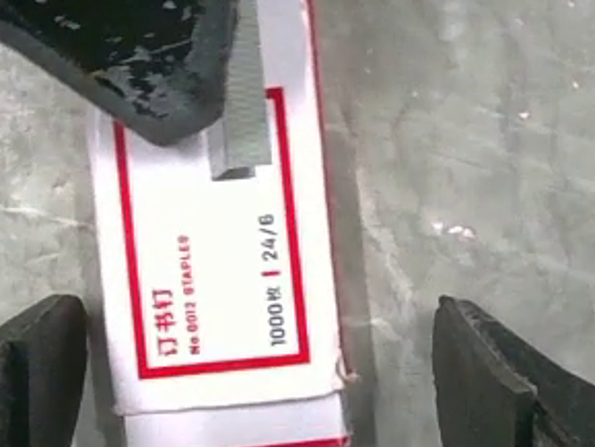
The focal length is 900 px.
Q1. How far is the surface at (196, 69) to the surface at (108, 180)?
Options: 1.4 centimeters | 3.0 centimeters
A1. 3.0 centimeters

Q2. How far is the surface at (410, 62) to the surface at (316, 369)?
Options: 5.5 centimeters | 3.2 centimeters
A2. 5.5 centimeters

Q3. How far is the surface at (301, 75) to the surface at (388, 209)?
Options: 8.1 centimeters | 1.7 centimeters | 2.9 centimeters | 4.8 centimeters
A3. 2.9 centimeters

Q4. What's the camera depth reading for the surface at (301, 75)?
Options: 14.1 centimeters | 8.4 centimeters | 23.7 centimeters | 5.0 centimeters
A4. 14.1 centimeters

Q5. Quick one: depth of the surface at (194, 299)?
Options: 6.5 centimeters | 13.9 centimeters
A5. 13.9 centimeters

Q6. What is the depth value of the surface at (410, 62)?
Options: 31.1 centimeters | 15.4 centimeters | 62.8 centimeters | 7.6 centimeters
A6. 15.4 centimeters

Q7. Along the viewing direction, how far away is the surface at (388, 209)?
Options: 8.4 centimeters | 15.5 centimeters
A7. 15.5 centimeters

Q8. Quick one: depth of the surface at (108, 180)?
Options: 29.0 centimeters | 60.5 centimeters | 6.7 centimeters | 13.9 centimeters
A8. 13.9 centimeters

